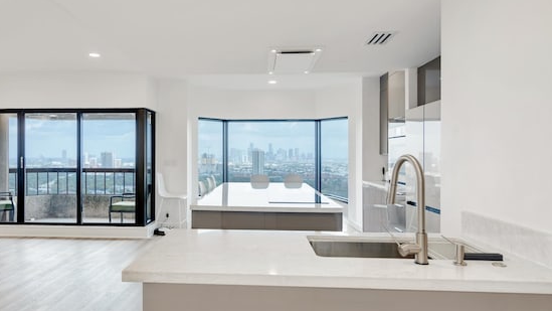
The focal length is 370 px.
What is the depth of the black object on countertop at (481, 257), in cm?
143.1
